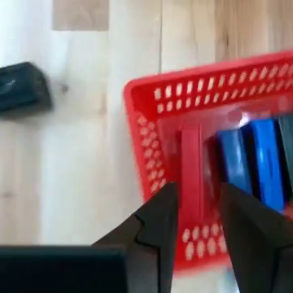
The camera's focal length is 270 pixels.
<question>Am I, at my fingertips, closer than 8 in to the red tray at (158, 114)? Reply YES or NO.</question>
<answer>YES.</answer>
